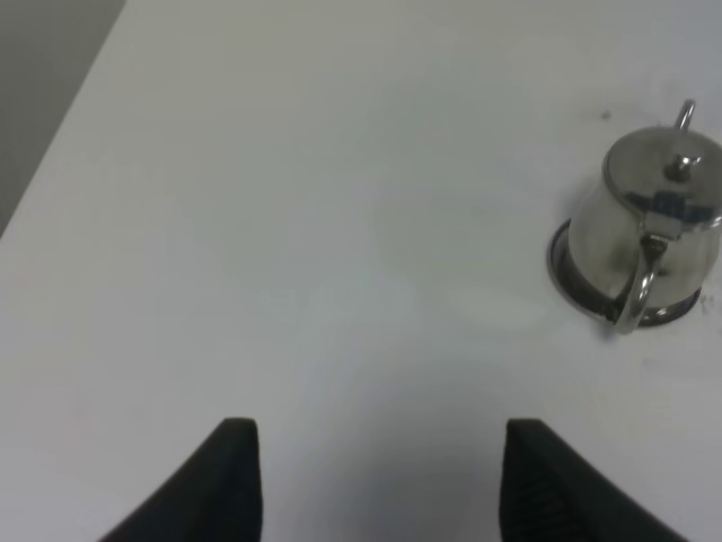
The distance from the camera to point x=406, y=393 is 38.1 centimetres.
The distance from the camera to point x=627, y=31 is 57.1 centimetres.
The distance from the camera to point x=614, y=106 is 51.8 centimetres.
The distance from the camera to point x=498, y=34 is 57.2 centimetres.
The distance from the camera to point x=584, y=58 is 55.2 centimetres.
